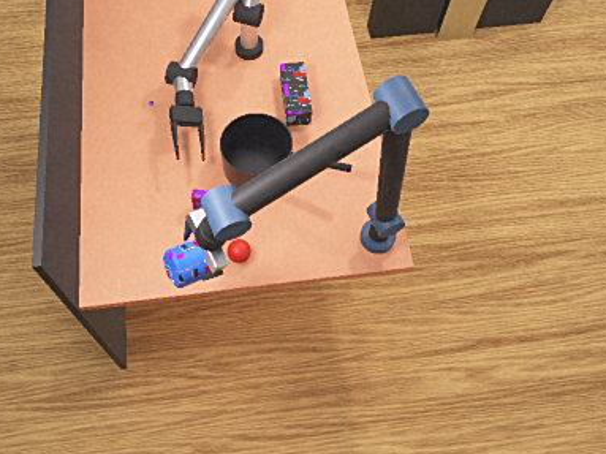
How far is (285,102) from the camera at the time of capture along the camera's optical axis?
182.4 cm

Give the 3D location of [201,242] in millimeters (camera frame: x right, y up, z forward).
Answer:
(-193, -30, 1187)

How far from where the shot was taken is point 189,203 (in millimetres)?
1724

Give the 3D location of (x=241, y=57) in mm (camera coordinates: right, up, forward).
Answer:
(-195, 536, 1939)

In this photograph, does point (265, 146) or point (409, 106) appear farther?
point (265, 146)

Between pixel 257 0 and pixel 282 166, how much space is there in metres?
0.89

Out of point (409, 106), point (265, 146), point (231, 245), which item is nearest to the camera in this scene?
point (409, 106)

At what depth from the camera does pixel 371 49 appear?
9.332 ft

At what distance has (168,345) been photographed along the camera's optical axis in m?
2.22

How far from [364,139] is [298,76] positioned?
0.82m

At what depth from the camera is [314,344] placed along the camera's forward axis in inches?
89.02

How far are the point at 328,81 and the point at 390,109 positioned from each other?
0.89 meters

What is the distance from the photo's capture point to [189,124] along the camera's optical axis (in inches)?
68.00

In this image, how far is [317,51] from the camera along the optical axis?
1.98 m

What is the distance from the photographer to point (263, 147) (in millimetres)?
1809

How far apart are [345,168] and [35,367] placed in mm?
1328

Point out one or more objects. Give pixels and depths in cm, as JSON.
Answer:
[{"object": "box", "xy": [295, 94], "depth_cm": 182.1}, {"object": "jar", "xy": [185, 264], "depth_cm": 128.6}, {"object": "pot", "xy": [257, 147], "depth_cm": 180.8}]
